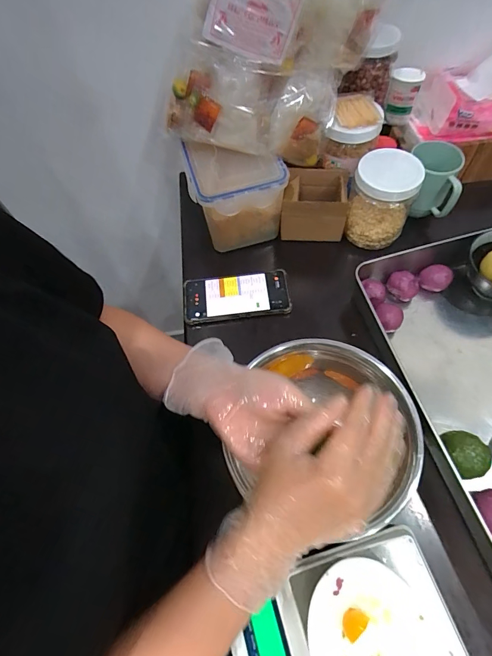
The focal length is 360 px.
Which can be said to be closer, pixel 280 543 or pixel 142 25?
pixel 280 543

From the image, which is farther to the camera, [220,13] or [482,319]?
[482,319]

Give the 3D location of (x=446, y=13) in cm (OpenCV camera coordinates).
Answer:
(33.4, -52.3, 59.6)

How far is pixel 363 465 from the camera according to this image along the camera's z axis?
260mm

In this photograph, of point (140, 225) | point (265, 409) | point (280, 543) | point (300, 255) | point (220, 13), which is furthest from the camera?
point (140, 225)

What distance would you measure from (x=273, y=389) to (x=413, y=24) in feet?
2.461

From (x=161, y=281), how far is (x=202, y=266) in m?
0.419

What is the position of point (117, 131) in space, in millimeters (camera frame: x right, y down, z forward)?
(-214, -328, 597)

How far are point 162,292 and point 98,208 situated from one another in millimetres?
342

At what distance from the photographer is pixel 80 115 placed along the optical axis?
1.981ft

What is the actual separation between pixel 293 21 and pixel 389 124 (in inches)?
10.89

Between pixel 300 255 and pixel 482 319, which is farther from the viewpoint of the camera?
pixel 300 255

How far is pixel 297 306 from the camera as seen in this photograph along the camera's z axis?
26.93 inches

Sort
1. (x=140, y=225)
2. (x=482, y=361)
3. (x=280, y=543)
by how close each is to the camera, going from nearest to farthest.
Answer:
(x=280, y=543), (x=482, y=361), (x=140, y=225)

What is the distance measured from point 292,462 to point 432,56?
2.896 feet

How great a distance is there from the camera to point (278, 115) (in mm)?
491

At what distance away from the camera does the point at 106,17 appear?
478 mm

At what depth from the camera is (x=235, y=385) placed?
12.64 inches

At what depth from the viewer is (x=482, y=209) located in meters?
0.757

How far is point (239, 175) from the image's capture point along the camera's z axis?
1.707 ft

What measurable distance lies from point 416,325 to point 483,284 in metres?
0.110

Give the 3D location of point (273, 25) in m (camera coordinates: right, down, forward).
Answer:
(0.032, -0.360, 0.426)

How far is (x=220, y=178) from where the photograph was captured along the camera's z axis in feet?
1.696
